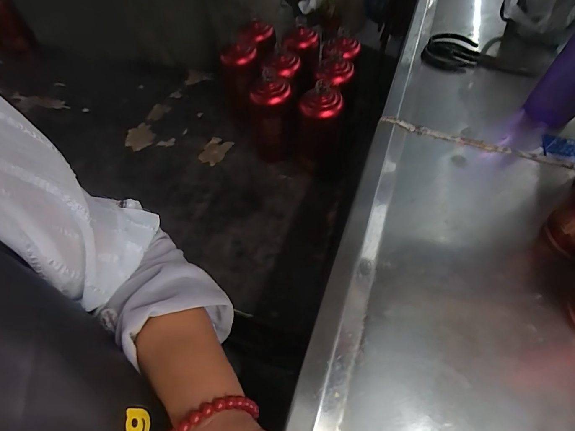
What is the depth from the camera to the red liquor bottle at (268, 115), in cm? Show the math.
Opposite edges: (267, 67), (271, 162)
Physical size parallel to the image plane ~ 18.8 cm
Size in the image = sqrt((271 - 267)**2 + (162 - 67)**2) = 95 px
Focal length ~ 330 px
Distance = focal length * physical size / size in the image = 330 * 18.8 / 95 = 65.3 cm
